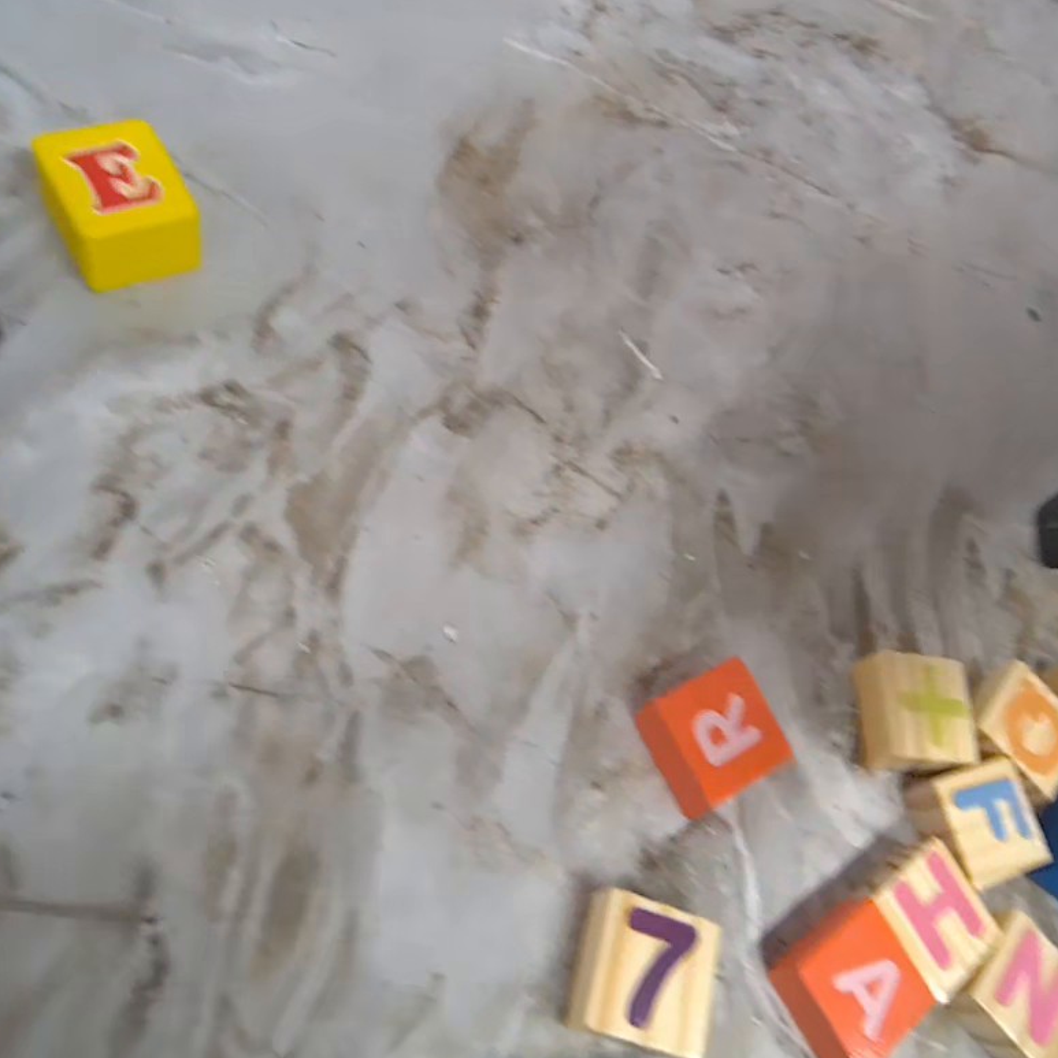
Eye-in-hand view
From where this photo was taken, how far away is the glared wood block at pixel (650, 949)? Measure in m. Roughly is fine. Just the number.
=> 0.21
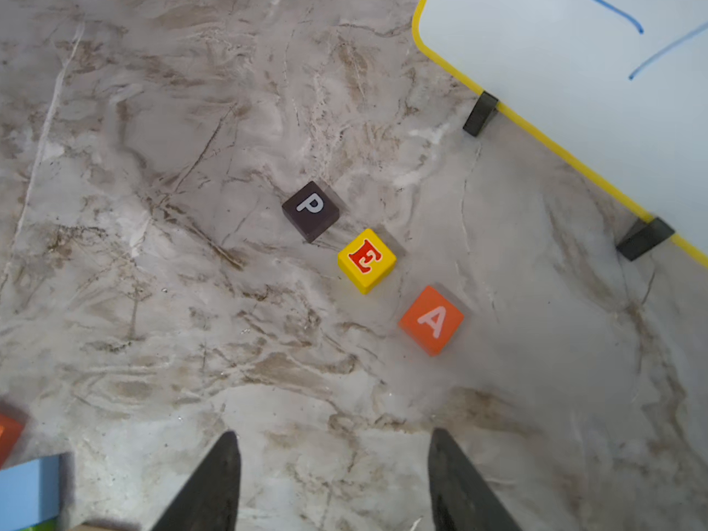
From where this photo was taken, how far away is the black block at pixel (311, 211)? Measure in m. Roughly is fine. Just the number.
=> 0.26
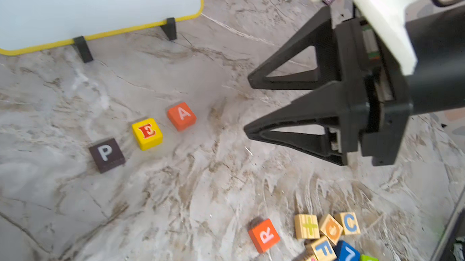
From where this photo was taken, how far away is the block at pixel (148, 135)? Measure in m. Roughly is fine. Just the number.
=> 0.29
